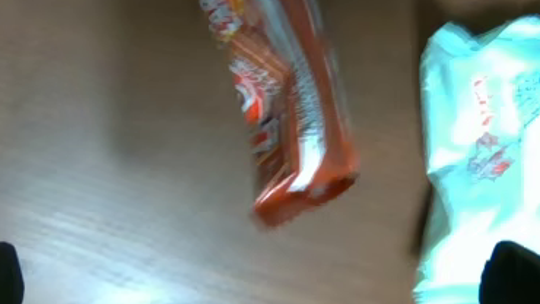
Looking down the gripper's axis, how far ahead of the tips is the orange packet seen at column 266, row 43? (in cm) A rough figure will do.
10 centimeters.

